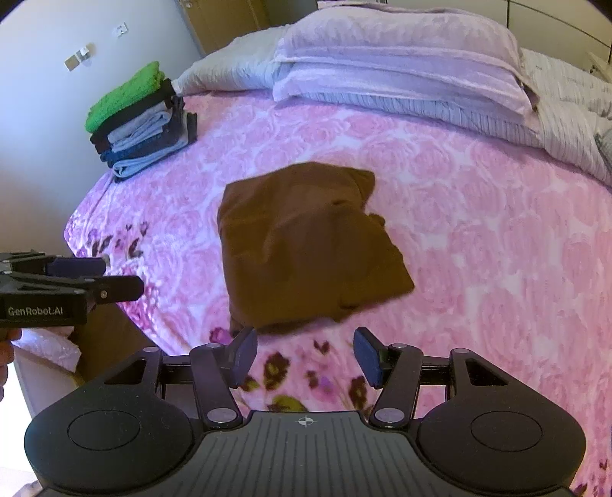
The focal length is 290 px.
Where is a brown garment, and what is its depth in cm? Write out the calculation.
Position in the image: (305, 254)
Opposite edges: (223, 260), (384, 229)
Size in pixels = √((384 - 223)² + (260 - 229)²) = 164 px
True size ≈ 28.0 cm
Depth = focal length × true size / size in pixels = 290 × 28.0 / 164 = 49.5 cm
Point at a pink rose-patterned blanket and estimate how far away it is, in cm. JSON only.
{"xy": [502, 235], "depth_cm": 44.8}
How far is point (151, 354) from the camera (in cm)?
8.3
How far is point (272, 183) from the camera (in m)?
0.583
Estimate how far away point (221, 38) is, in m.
1.771
